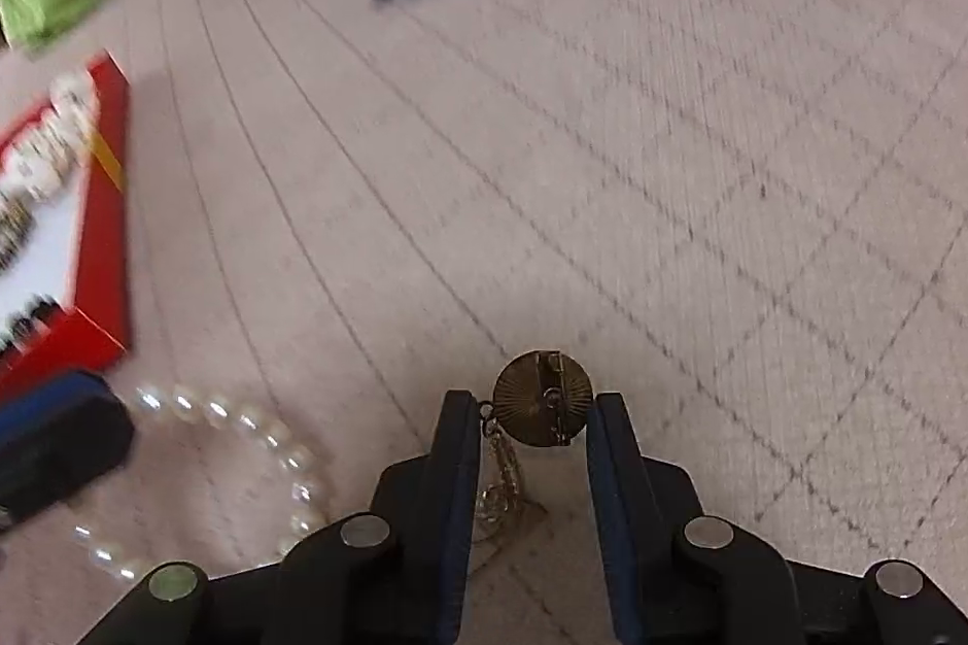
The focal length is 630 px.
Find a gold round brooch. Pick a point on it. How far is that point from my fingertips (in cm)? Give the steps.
Where the fingertips would meet: pixel (531, 421), depth: about 12.9 cm
Gold round brooch: pixel (543, 384), depth: about 12.5 cm
Forward = object depth - fingertip depth = 12.5 - 12.9 = -0.4 cm
Right of the fingertips: about 0.2 cm
Down from the fingertips: about -0.9 cm
Straight-line distance = sqrt(forward^2 + right^2 + down^2) = sqrt((-0.4)^2 + 0.2^2 + (-0.9)^2) = 1.0 cm
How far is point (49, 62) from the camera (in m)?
0.454
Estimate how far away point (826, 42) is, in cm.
22.6
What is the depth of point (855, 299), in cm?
16.2
